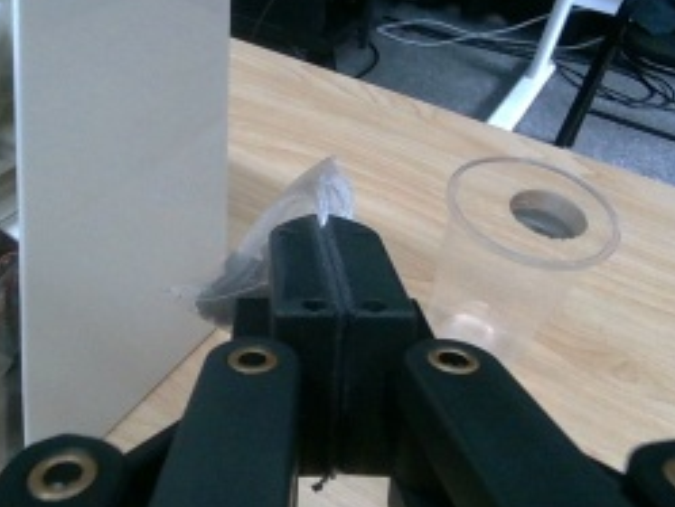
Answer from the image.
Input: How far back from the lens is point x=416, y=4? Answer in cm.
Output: 213.0 cm
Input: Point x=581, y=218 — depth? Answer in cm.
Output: 27.6 cm
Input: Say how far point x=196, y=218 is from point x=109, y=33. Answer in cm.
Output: 9.5 cm
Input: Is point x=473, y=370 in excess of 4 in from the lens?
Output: nope
